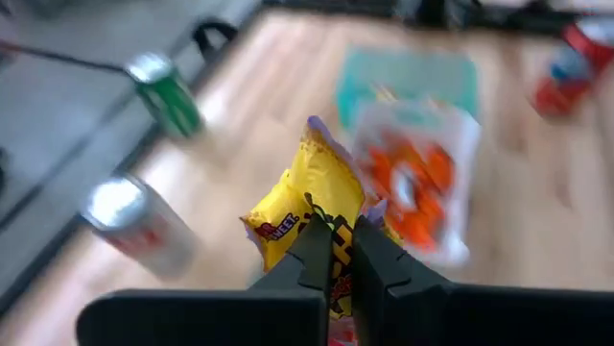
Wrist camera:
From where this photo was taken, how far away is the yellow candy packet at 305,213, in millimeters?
103 millimeters

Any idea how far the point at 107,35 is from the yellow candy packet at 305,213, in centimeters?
315.5 centimeters

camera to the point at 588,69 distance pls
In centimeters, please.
37.9 centimeters

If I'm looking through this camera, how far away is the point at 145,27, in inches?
100.5 inches

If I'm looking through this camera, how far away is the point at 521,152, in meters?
0.428 meters

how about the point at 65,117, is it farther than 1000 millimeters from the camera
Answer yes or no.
Yes

